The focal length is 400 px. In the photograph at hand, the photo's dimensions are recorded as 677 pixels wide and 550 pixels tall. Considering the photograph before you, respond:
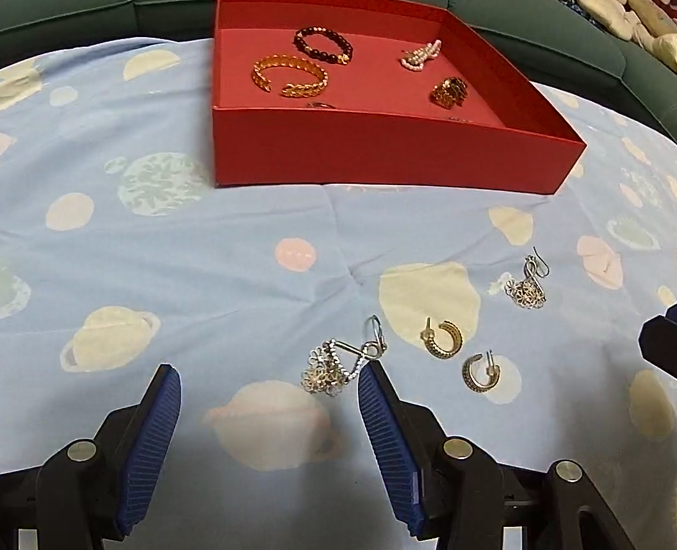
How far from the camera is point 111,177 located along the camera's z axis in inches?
7.66

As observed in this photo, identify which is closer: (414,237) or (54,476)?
(54,476)

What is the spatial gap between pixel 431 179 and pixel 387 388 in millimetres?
157

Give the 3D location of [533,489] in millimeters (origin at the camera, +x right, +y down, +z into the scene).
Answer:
(47, 48, 74)

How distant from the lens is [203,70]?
271mm

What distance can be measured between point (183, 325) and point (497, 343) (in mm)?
145

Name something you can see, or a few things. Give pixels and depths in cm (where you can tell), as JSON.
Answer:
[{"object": "planet-print tabletop", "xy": [77, 255], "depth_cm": 16.3}, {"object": "gold bangle", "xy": [290, 77]}]

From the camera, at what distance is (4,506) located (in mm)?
49

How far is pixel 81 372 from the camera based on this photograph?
0.132 meters

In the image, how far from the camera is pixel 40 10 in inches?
20.85

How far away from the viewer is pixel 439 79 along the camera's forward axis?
1.089 ft

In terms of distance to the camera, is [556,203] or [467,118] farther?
[467,118]

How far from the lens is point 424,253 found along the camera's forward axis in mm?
202

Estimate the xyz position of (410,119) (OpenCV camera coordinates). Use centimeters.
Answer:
(3.8, -7.7, 18.7)

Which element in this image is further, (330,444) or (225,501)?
(330,444)

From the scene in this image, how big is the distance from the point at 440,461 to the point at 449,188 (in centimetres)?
18.8

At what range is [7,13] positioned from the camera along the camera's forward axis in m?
0.500

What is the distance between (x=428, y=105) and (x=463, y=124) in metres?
0.117
